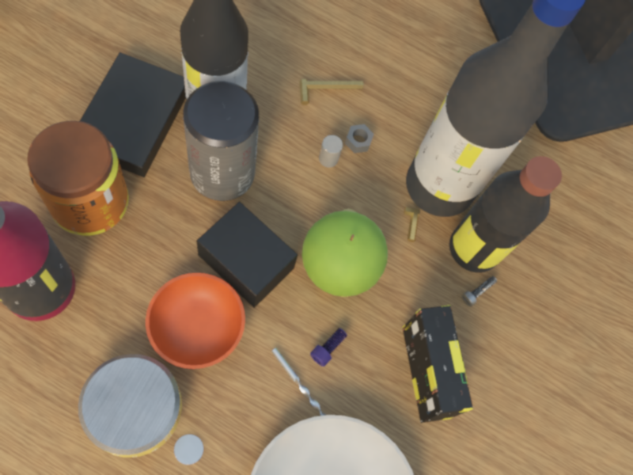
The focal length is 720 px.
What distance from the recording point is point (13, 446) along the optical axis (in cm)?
62.2

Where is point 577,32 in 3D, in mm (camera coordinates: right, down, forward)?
(302, -237, 835)

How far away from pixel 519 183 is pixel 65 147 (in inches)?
15.19

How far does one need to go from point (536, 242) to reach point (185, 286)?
1.188 feet

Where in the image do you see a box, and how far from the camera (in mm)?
(136,110), 725 mm

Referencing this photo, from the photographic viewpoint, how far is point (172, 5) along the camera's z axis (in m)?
0.80

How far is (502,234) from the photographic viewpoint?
0.64 m

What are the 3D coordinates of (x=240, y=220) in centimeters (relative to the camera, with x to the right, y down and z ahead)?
(-7.2, -1.6, 67.5)

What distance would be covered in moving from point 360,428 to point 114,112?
0.39 meters

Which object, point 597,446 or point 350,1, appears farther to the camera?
point 350,1

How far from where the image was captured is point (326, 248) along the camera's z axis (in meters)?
0.65

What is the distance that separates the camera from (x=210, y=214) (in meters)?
0.72

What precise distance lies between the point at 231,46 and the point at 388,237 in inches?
9.77

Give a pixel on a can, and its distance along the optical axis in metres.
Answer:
[221,139], 0.614 metres

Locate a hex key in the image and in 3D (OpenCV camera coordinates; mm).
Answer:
(412, 222), at (98, -15, 733)

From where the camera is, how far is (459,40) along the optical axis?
83.1cm

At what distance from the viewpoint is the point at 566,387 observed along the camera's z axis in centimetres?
69.7

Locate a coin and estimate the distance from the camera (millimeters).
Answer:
(188, 449), 636 millimeters

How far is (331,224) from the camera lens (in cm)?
65.6

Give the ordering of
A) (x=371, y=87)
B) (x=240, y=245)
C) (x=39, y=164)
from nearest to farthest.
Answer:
(x=39, y=164)
(x=240, y=245)
(x=371, y=87)

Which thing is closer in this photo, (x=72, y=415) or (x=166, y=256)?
(x=72, y=415)
